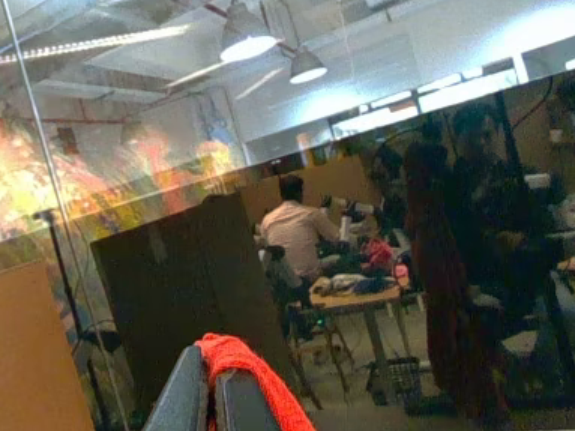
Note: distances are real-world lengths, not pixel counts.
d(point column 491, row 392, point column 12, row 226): 89 cm.
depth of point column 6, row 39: 86 cm.
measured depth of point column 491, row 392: 70 cm.
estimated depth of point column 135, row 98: 80 cm.
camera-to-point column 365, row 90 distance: 69 cm.
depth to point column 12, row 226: 93 cm.
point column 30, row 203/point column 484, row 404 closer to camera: Point column 484, row 404.
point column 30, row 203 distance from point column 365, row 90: 67 cm.
